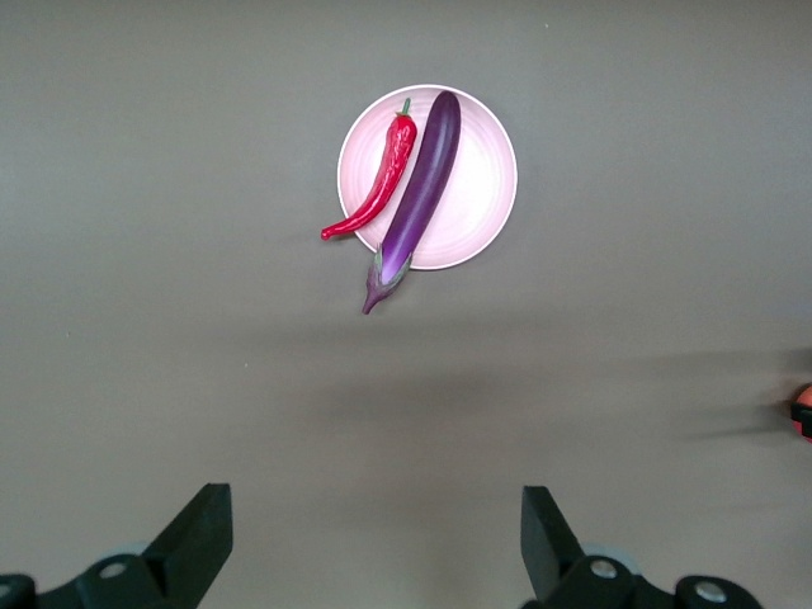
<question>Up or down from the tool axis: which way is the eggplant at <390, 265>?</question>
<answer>The gripper should go up.</answer>
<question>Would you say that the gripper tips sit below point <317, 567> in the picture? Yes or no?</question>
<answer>No.</answer>
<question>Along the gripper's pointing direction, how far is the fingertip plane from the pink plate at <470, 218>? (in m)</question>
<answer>Estimated 0.412 m.</answer>
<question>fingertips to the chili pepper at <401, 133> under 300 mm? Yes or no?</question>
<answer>no</answer>
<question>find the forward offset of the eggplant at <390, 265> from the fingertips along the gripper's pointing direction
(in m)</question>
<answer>Roughly 0.371 m ahead of the tips.</answer>
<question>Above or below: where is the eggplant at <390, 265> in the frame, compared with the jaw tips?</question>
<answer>The eggplant at <390, 265> appears above the jaw tips in the frame.</answer>
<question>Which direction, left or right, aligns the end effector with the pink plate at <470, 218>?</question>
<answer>I'm going with right.</answer>
